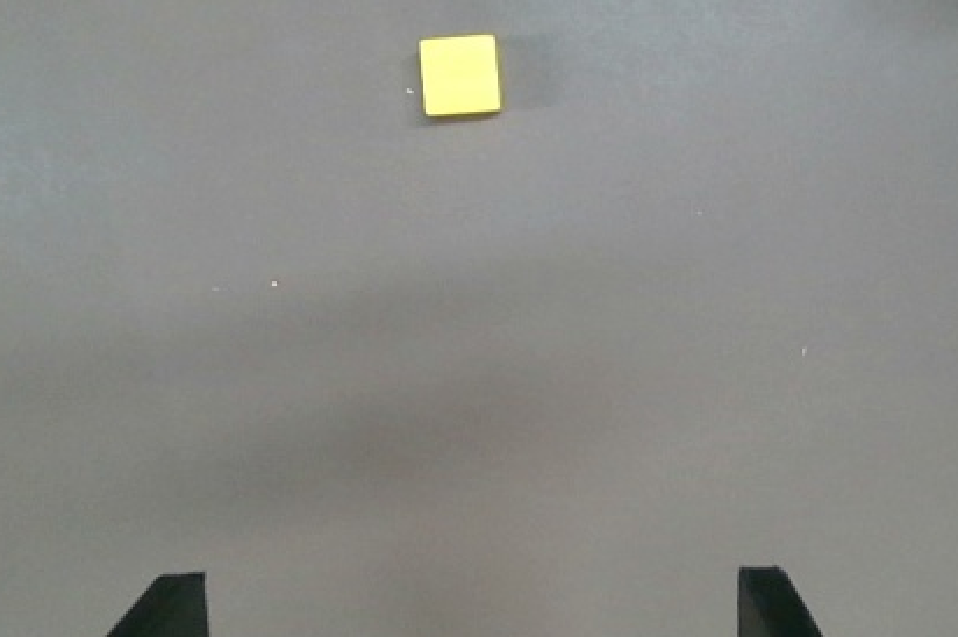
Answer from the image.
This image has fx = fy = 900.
Question: How wide must the gripper open to fit around the yellow cube? Give it in cm. Round it.
Answer: 5 cm

Question: please estimate depth for the yellow cube
Give it in cm. Round it.
Answer: 60 cm

